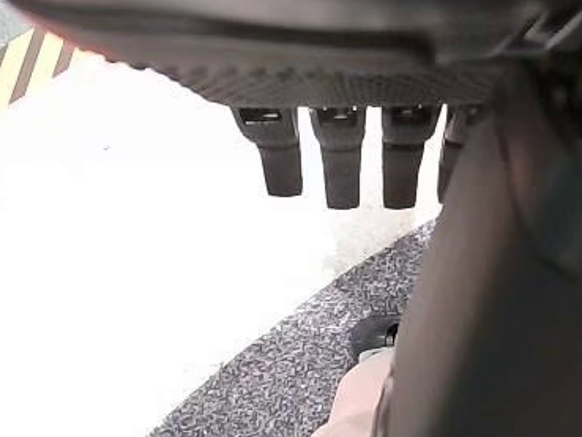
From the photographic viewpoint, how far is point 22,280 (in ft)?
1.946

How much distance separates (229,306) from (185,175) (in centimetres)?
16.5

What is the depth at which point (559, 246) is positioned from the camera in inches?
2.02

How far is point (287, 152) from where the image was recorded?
0.154 meters

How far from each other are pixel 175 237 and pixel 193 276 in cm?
5.2

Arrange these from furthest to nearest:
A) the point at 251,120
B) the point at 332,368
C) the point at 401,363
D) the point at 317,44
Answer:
the point at 332,368
the point at 251,120
the point at 401,363
the point at 317,44

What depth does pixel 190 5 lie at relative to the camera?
5.7 centimetres

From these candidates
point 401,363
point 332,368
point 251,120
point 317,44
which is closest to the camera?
point 317,44

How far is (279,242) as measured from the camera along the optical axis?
21.33 inches

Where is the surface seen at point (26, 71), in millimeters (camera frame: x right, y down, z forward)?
(-331, -185, 666)

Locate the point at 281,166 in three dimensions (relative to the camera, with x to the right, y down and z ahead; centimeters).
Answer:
(-0.3, -1.7, 15.9)

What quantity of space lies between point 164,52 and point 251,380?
1.588 ft

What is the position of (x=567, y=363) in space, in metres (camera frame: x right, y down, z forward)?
(0.036, 0.019, 0.058)

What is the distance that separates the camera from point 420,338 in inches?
2.99

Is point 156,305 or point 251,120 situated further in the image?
point 156,305

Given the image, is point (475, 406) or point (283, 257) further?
point (283, 257)

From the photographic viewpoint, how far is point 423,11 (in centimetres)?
5.2

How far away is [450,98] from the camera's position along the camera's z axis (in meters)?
0.077

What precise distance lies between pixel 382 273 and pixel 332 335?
0.085 meters

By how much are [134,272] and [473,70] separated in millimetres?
552

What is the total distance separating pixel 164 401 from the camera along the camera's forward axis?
522 millimetres

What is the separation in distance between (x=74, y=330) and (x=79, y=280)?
0.184 ft

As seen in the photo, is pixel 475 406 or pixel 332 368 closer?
pixel 475 406
